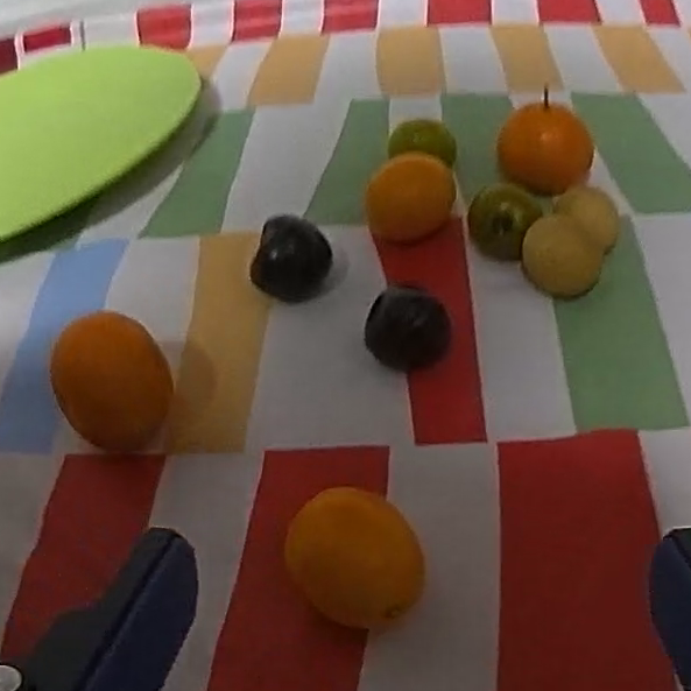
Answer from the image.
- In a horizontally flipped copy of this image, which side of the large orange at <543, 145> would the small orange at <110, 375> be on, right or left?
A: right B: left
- A
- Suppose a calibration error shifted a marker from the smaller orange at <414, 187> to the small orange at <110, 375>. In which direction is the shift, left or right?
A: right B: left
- B
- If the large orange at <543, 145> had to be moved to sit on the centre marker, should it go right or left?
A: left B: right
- A
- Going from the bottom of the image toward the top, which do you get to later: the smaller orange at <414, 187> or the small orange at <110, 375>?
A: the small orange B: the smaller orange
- B
